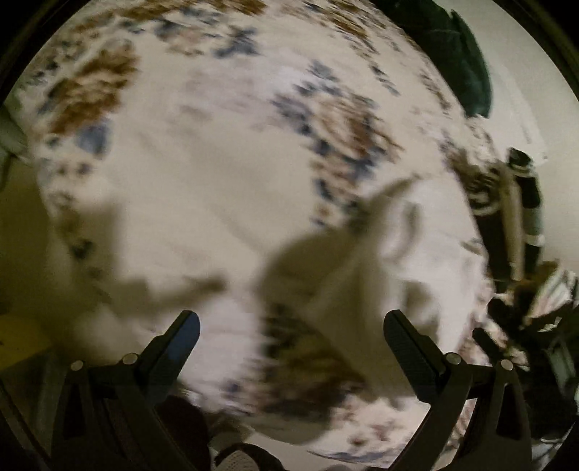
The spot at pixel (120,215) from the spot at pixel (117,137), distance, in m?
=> Around 0.080 m.
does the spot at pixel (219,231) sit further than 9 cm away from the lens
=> Yep.
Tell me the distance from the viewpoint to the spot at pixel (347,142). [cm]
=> Around 25.6 cm.
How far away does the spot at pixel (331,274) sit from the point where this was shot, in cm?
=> Around 22.5 cm.
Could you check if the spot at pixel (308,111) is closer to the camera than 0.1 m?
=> Nope.
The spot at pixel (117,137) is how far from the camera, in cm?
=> Around 14.3 cm.
